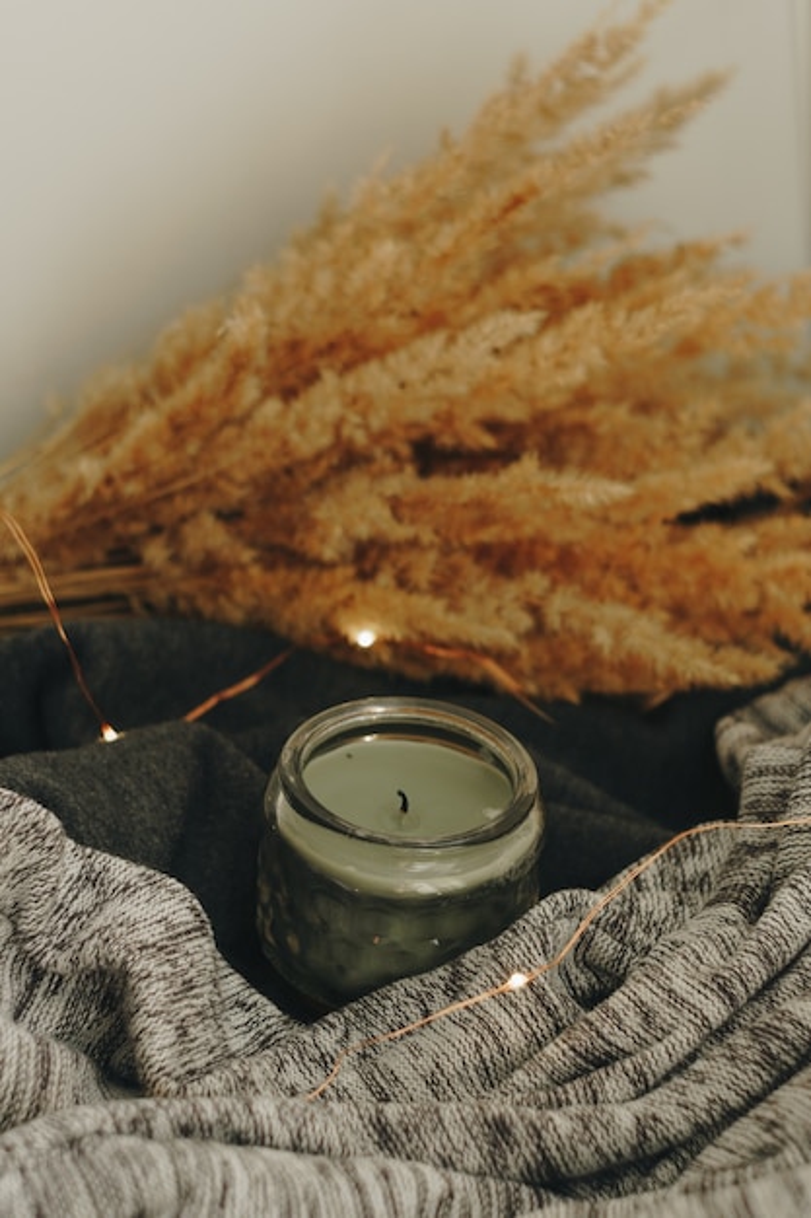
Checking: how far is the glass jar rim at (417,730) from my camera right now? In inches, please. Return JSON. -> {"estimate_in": 24}
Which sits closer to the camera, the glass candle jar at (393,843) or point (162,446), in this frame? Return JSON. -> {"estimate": "glass candle jar at (393,843)"}
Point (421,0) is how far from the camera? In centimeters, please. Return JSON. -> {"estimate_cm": 77}
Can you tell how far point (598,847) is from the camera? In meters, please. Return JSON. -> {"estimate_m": 0.63}
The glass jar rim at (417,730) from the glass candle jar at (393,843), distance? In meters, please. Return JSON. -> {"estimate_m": 0.07}
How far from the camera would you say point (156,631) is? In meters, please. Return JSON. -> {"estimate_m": 0.68}
